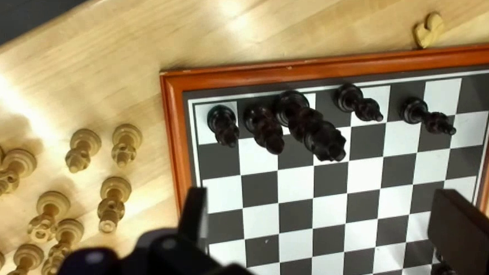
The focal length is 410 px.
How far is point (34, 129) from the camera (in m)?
0.389
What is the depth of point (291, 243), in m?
0.462
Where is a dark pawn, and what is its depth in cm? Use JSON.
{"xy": [349, 100], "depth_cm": 39.3}
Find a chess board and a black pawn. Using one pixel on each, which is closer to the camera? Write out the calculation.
Chess board: pixel (318, 222), depth ~ 45.7 cm
Black pawn: pixel (263, 126), depth ~ 34.9 cm
Compare the depths: 34.9 < 45.7
Closer to the camera: black pawn
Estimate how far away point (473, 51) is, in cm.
42.4
